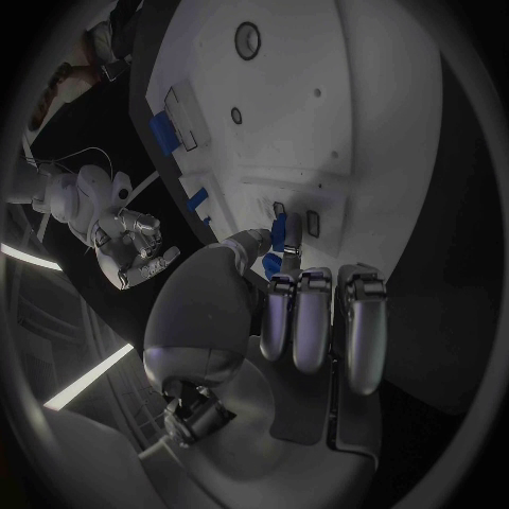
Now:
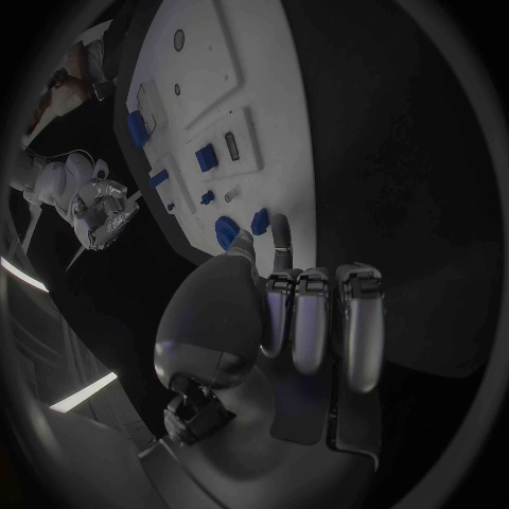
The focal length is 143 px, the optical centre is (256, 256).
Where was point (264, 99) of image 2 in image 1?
[369, 202]
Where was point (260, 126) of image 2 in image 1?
[352, 221]
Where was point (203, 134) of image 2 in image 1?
[272, 189]
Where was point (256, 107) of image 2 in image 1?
[355, 202]
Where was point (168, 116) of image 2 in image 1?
[212, 134]
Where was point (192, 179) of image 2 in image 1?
[240, 210]
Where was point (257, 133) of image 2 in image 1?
[345, 224]
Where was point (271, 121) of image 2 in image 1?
[367, 226]
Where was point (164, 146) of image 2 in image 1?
[203, 162]
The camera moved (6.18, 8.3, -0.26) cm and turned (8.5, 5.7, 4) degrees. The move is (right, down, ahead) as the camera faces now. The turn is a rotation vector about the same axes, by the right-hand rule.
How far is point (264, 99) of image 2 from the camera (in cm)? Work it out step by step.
Same point in image 1: (369, 202)
Lens distortion: too large to triangulate
Depth by eye ≈ 9.2 cm
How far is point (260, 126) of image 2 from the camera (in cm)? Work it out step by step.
Same point in image 1: (352, 221)
Lens distortion: too large to triangulate
Depth by eye ≈ 11.0 cm
